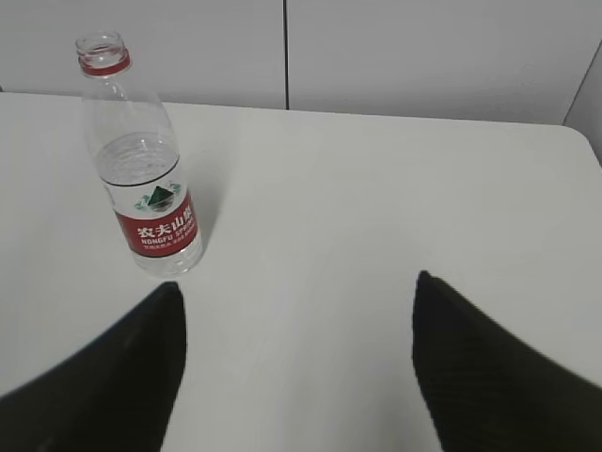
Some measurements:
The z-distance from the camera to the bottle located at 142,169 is 0.349 m.
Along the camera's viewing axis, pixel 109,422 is 0.074 m out.
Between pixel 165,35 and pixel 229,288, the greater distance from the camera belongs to pixel 165,35.
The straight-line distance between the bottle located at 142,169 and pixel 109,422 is 0.296 m.
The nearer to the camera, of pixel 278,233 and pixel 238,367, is pixel 238,367.
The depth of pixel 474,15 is 0.547 m.
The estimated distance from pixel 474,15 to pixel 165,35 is 0.381 m.
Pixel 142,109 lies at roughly 0.330 m from the camera.
